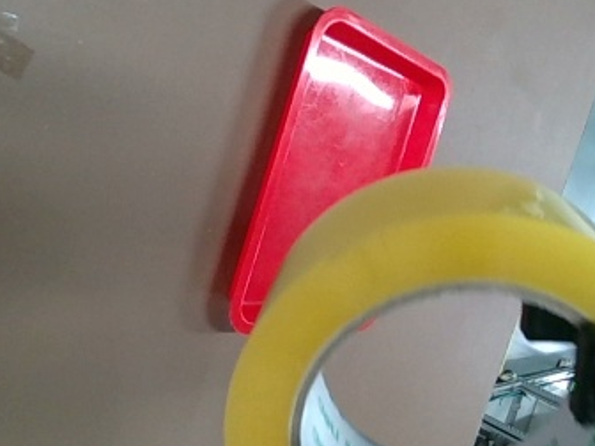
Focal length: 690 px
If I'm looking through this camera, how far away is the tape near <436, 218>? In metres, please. Around 0.183 metres.
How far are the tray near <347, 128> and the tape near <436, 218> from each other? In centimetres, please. Around 59.4 centimetres.
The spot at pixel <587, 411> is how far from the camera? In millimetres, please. Around 179 millimetres.
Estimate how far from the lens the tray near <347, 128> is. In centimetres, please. Around 76.8 centimetres.
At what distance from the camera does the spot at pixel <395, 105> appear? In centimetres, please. Around 81.9 centimetres.
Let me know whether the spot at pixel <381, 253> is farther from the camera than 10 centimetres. Yes.
